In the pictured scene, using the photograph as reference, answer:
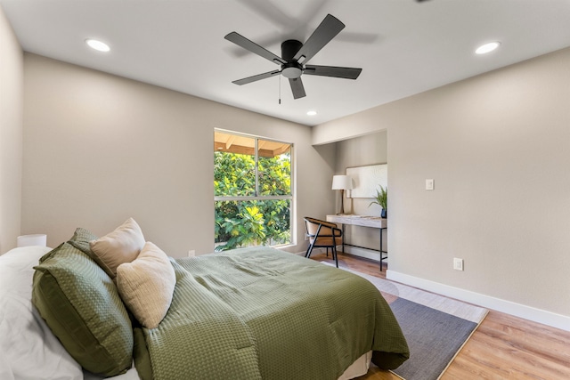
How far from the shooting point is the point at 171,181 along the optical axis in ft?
9.66

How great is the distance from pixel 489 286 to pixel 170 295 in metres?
3.03

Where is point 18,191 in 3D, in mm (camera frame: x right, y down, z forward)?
(-2239, 15, 2037)

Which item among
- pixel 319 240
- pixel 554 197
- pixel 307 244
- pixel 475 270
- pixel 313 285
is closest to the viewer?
pixel 313 285

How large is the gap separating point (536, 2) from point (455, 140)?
4.50ft

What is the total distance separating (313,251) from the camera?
15.0 ft

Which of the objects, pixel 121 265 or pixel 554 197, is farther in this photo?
pixel 554 197

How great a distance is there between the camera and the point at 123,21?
1777 mm

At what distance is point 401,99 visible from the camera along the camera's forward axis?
10.6 feet

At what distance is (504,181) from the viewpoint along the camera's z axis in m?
2.43

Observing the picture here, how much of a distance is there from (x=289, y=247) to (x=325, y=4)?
11.4 feet

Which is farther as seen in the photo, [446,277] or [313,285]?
[446,277]

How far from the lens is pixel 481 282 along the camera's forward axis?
2566mm

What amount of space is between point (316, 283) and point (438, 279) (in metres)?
2.16

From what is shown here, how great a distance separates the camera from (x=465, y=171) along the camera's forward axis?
8.80 ft

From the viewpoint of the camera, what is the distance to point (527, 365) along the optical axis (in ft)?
5.55

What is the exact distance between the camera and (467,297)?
265 cm

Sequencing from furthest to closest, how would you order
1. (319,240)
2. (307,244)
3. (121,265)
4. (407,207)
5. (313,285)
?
(307,244), (319,240), (407,207), (313,285), (121,265)

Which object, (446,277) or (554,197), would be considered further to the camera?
(446,277)

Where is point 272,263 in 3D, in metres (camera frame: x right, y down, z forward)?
(-0.11, 0.60, 1.98)

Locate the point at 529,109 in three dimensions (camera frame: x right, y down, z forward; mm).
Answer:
(2304, -764, 2287)

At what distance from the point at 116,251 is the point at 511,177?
3.33 metres

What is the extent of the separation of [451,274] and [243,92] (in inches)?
129
